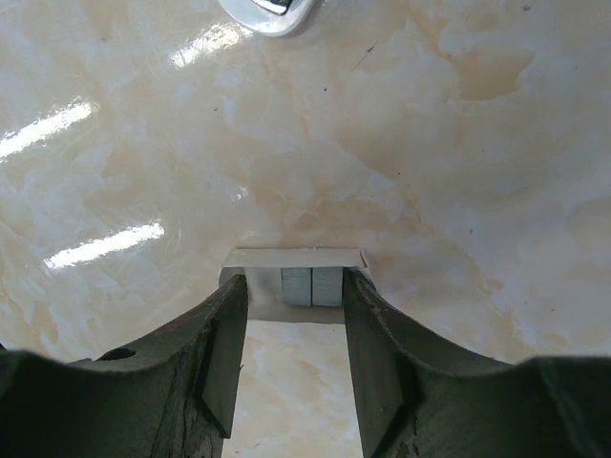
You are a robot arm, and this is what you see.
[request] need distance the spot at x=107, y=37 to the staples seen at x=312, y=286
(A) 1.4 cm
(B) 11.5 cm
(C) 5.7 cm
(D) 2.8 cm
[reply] B
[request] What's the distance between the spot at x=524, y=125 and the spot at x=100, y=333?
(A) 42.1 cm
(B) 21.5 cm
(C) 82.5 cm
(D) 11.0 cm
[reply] B
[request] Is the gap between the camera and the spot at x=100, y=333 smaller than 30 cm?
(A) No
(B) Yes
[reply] B
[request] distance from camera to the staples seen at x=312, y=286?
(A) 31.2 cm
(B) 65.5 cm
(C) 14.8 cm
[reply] C
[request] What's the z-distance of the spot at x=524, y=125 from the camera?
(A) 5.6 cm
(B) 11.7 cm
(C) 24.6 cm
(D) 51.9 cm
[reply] B
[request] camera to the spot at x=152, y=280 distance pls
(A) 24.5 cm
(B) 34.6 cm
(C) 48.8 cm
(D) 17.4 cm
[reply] D
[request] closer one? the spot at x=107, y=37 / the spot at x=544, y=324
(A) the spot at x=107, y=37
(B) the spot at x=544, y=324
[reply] A
